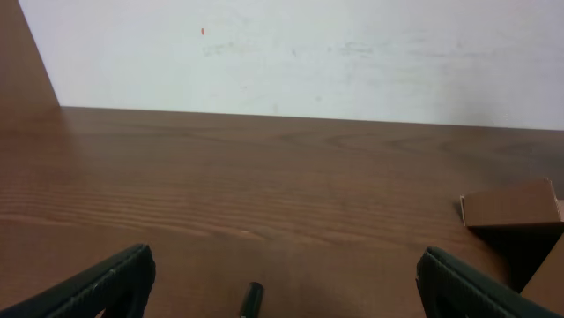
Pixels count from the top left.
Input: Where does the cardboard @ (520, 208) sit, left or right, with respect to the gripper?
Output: right
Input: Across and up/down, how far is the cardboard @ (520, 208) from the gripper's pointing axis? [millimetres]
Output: right: 214 mm / down: 80 mm
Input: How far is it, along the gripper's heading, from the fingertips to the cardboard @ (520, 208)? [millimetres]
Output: 141 mm
